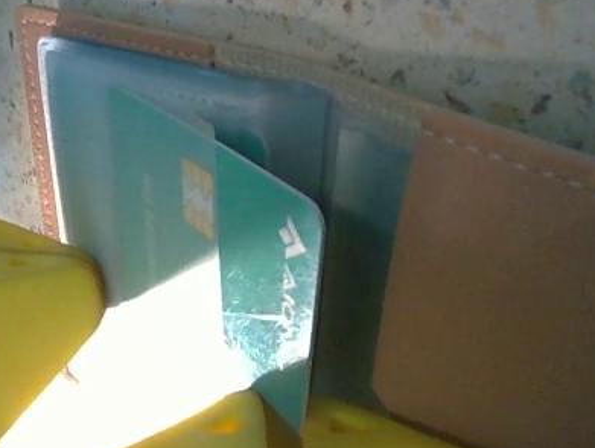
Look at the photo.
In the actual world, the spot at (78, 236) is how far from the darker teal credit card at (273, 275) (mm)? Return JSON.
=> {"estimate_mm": 70}
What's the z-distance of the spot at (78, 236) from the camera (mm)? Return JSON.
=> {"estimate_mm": 137}
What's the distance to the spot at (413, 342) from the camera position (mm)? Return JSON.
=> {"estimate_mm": 79}
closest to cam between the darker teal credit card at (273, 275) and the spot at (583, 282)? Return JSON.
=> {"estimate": "spot at (583, 282)"}
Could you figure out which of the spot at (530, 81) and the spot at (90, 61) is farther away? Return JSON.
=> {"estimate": "spot at (90, 61)"}
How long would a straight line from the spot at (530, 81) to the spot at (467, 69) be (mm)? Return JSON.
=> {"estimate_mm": 8}
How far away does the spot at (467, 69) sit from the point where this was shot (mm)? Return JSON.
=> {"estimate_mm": 75}
